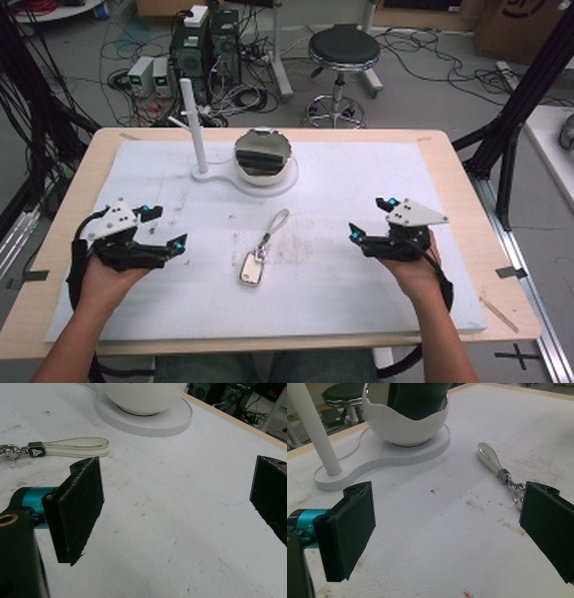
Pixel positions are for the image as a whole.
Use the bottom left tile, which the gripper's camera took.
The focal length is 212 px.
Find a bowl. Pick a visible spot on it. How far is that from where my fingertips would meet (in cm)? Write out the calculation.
Where the fingertips would meet: pixel (176, 497), depth ≈ 11.2 cm
Bowl: pixel (142, 387), depth ≈ 26.6 cm
Ahead = object depth − fingertip depth = 26.6 − 11.2 = 15.4 cm
Right of the fingertips ≈ -3.1 cm
Down from the fingertips ≈ -12.7 cm
Distance = √(ahead² + right² + down²) = √(15.4² + (-3.1)² + (-12.7)²) = 20.2 cm
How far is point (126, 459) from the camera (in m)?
0.27
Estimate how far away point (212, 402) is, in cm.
158.6
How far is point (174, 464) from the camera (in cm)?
27.7
